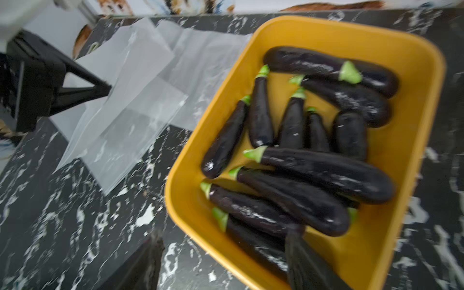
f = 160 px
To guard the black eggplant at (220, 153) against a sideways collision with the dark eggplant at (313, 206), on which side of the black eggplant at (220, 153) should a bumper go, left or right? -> Right
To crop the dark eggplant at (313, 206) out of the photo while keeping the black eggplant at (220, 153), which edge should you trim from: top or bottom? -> Bottom
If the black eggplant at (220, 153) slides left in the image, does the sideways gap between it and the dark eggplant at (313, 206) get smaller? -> No
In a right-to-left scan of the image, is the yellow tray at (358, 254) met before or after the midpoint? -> Before
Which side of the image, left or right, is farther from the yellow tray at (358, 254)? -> Left
